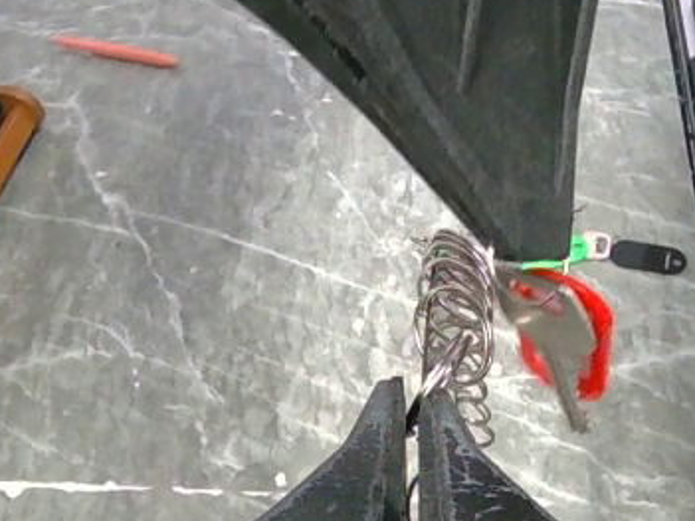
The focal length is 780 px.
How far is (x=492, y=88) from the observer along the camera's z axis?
0.460ft

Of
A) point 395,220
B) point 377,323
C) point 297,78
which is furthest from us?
point 297,78

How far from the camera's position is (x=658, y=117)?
1.887ft

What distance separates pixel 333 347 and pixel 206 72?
323 millimetres

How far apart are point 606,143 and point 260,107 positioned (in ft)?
0.925

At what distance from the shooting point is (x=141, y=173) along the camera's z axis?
2.076 feet

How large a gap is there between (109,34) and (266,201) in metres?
0.292

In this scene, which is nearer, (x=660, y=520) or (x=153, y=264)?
(x=660, y=520)

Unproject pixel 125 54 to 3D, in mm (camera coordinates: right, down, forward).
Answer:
(-197, -184, 733)

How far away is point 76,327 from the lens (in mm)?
544

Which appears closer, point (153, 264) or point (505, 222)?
point (505, 222)

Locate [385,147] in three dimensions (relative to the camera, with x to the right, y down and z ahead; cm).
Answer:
(3.0, -8.6, 60.3)

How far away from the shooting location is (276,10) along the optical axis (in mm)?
146

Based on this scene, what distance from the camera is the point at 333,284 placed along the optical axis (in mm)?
528

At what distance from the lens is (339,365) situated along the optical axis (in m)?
0.486

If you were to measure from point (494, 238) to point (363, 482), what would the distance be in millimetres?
62

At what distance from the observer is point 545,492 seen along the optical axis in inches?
16.11
